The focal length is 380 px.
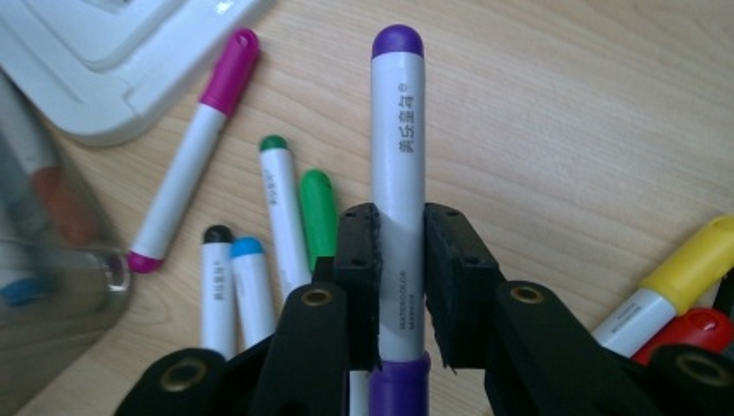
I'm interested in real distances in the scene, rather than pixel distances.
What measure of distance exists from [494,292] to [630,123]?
0.152 meters

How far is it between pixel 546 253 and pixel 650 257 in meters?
0.043

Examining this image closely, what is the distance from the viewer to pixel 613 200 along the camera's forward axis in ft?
0.551

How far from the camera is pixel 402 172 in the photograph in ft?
0.313

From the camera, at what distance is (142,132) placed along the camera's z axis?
0.210 meters

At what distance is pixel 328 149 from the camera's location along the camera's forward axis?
193 millimetres

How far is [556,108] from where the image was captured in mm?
179

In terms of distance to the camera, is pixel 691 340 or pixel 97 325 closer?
pixel 691 340

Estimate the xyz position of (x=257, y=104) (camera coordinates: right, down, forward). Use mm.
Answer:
(-59, -56, 204)

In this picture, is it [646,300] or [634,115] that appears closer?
[646,300]

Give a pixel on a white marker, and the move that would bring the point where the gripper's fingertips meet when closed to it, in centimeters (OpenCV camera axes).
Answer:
[397,174], offset (-0.1, -1.5, -1.7)

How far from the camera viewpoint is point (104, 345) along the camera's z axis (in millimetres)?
191

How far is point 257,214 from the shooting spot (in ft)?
0.631

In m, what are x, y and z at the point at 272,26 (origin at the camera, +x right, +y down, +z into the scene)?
(-0.053, -0.102, 0.212)

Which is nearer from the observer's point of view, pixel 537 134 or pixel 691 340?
pixel 691 340

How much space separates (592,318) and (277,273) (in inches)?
5.66

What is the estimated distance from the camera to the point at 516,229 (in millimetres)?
172

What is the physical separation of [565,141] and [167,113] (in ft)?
0.688
